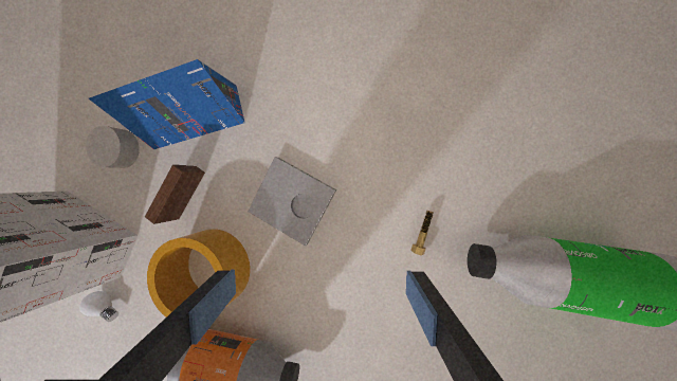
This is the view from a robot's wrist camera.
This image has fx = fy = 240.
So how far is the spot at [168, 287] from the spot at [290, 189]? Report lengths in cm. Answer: 18.0 centimeters
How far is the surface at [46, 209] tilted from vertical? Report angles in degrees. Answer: 0 degrees
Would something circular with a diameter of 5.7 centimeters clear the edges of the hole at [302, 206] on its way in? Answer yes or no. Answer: No
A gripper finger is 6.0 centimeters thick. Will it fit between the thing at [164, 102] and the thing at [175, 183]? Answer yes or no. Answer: No
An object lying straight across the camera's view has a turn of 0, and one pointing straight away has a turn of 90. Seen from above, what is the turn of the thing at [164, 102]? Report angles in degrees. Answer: 13 degrees
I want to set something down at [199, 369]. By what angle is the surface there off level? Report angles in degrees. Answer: 24 degrees
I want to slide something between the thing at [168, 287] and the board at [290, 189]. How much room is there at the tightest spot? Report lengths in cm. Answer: 4.0 centimeters
